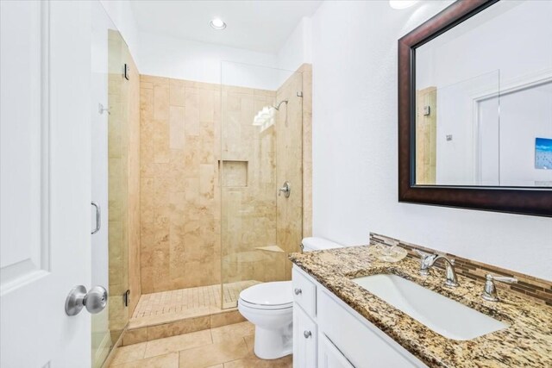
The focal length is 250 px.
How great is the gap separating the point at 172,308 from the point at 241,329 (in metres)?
0.66

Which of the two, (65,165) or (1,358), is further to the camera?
(65,165)

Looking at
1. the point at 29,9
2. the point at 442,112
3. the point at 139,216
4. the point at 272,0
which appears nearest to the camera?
the point at 29,9

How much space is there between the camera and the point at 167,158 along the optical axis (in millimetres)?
2611

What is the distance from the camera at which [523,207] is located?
0.79m

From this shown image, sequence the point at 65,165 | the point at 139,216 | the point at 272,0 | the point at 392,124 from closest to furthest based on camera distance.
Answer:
the point at 65,165
the point at 392,124
the point at 272,0
the point at 139,216

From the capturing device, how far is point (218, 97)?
281 cm

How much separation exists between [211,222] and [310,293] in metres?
1.87

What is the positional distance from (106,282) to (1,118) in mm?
1539

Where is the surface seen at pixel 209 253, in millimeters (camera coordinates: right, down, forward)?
(-734, 767, 2760)

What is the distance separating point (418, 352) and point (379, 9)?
5.43 feet

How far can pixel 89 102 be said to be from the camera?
682 millimetres

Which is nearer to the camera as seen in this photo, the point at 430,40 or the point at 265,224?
the point at 430,40

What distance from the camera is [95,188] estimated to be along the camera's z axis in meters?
1.45

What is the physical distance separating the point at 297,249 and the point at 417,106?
62.7 inches

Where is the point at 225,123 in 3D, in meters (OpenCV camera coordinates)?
(-0.49, -0.58, 2.42)

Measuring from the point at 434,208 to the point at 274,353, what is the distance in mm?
1426

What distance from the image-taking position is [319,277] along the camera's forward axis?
1.00m

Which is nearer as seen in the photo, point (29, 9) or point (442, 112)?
point (29, 9)

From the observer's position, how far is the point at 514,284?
839mm

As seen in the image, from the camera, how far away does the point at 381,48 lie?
4.70 ft

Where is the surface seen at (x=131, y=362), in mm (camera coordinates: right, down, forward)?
(-990, 1224, 1723)

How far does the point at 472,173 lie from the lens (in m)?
0.97
